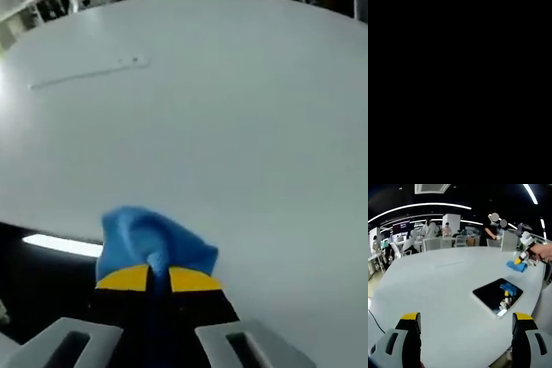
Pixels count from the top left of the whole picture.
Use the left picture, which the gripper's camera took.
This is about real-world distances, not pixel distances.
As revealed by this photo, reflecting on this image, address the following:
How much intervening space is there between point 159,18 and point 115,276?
0.670 meters

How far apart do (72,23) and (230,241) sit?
2.986ft

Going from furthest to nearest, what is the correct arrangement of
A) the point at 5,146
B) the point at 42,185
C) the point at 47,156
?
the point at 5,146 > the point at 47,156 > the point at 42,185

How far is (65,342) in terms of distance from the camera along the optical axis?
4.6 centimetres

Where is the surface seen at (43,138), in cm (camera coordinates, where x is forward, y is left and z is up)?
(30.8, 23.3, 7.4)

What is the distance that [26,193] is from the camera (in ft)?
0.855

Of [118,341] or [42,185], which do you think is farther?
[42,185]

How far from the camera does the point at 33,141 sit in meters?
0.308

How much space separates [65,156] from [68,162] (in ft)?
0.049

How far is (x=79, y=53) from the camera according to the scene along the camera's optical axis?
445mm

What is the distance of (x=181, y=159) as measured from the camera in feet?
0.894

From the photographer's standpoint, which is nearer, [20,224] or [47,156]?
[20,224]

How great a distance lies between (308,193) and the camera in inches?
9.51

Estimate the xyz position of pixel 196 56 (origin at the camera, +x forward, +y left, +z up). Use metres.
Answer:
(0.383, -0.034, 0.250)

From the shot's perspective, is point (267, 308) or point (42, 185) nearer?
point (267, 308)

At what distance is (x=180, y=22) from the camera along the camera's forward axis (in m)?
0.478

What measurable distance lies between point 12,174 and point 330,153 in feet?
1.611

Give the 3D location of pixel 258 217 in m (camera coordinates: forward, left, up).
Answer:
(0.233, -0.083, -0.038)

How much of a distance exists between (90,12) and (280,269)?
1.041 meters

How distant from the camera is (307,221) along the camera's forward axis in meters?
0.226

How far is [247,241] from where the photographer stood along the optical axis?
0.730 feet

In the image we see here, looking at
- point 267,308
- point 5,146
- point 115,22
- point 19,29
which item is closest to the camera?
point 267,308
